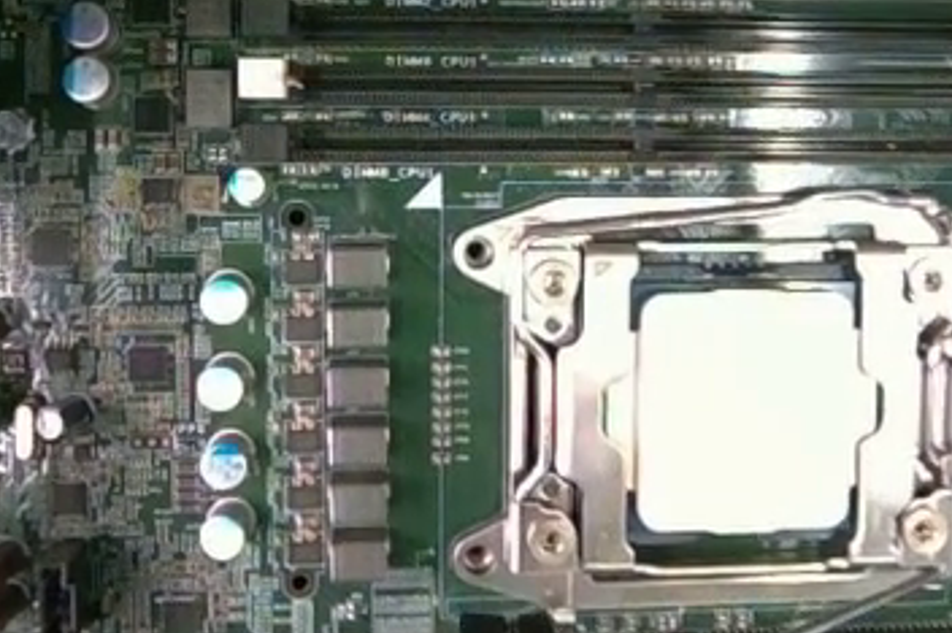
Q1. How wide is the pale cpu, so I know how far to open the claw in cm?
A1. 4.5

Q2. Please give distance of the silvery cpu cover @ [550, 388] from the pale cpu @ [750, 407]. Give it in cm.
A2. 3.5

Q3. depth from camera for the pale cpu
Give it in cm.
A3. 18.8

